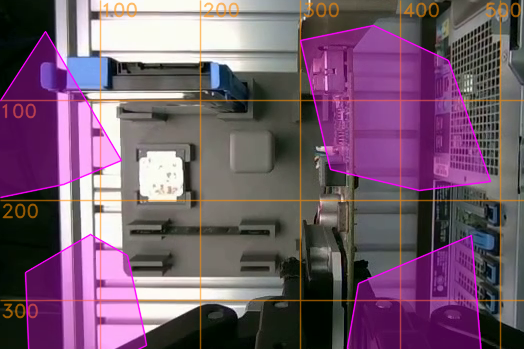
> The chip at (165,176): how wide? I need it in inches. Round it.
2 in.
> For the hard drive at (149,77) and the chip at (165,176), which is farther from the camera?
The chip.
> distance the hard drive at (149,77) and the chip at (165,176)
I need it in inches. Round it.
6 in.
